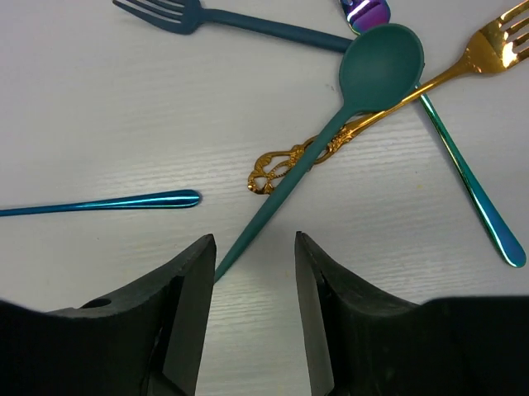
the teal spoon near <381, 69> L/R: right
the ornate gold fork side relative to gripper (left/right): right
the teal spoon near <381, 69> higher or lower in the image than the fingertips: higher
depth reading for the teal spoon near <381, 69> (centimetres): 18.4
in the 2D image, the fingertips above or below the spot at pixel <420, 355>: above
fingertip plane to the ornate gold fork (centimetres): 9.5
